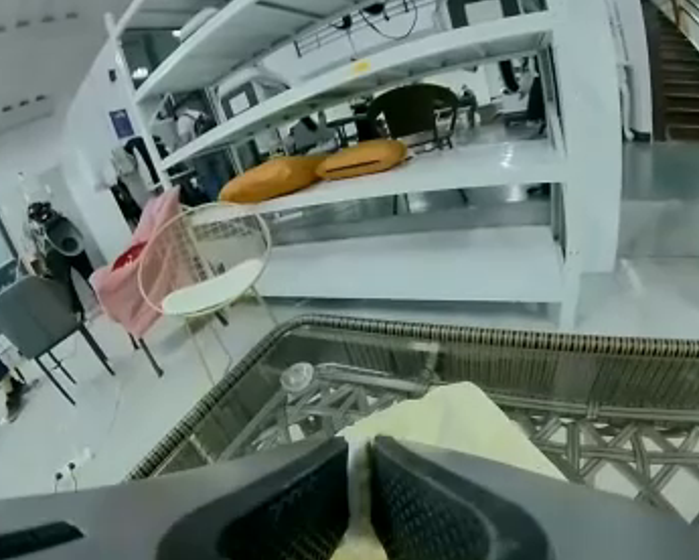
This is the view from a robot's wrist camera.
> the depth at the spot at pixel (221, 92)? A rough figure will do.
1.4 meters
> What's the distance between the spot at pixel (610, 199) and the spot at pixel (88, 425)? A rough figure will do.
2.8 meters
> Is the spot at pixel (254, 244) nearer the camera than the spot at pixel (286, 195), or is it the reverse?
the spot at pixel (286, 195)
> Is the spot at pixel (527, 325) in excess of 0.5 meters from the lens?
yes
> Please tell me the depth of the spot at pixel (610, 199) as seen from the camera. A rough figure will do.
1.0 meters
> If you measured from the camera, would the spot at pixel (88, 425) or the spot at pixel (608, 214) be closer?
the spot at pixel (608, 214)
